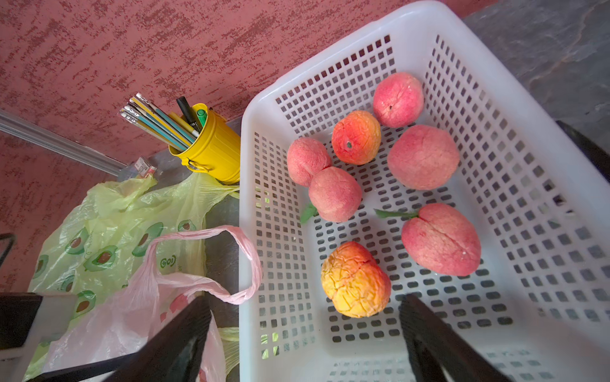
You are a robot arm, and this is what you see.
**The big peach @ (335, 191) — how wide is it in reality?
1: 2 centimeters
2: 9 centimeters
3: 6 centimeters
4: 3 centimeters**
3

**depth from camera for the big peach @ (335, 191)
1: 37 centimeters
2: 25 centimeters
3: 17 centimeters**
2

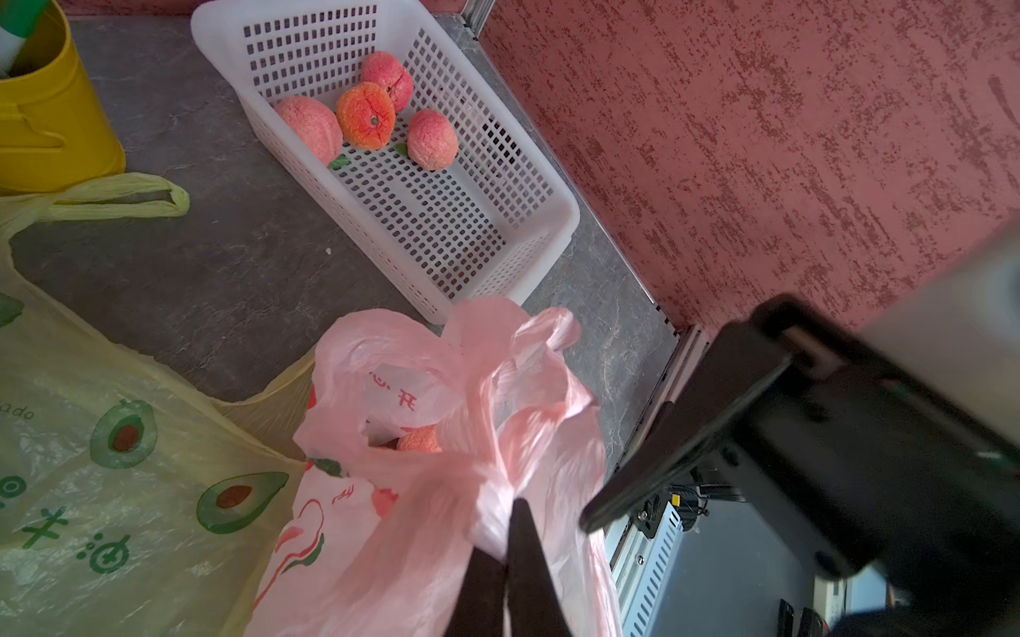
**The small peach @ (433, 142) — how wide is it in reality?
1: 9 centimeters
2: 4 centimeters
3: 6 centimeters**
3

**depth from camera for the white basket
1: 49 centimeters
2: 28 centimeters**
1

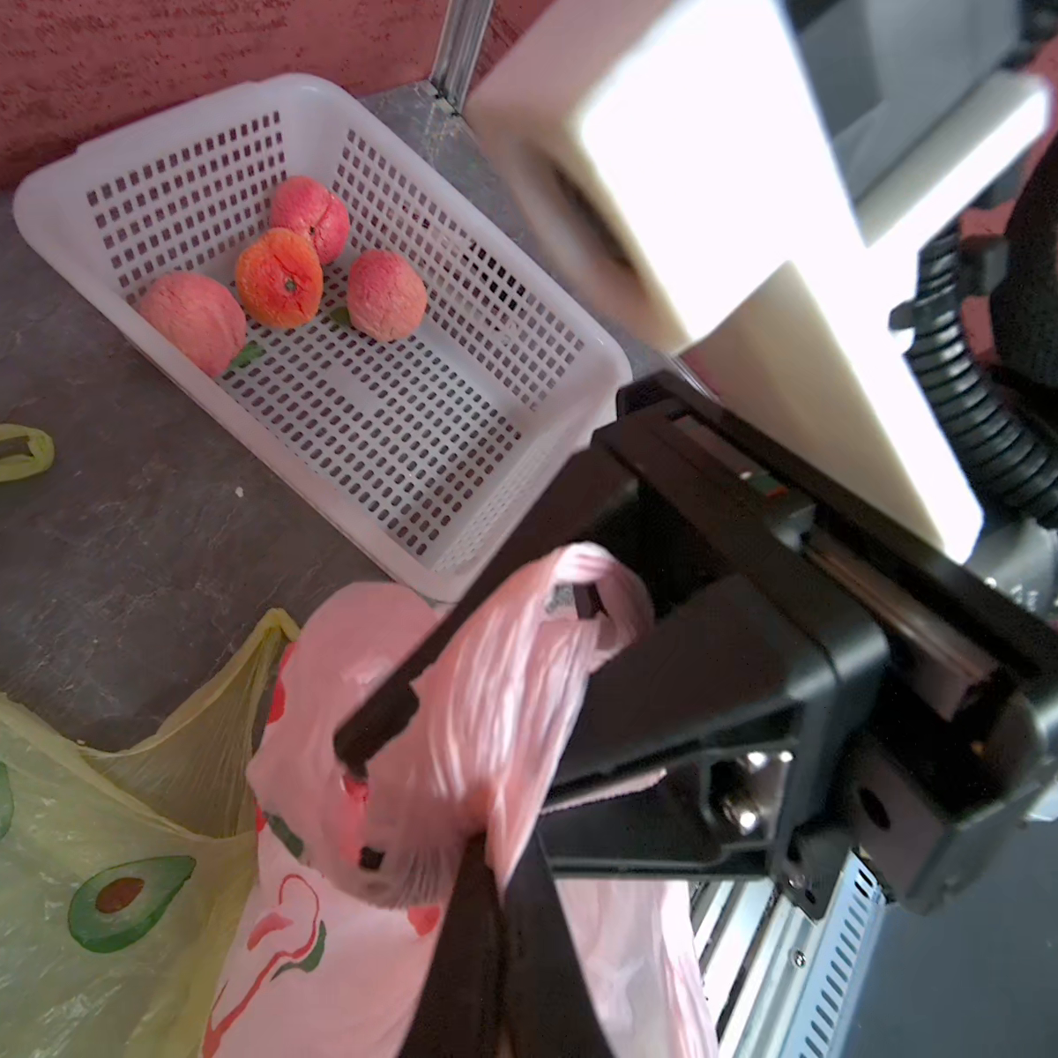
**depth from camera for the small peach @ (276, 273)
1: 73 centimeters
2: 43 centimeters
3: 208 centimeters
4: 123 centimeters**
2

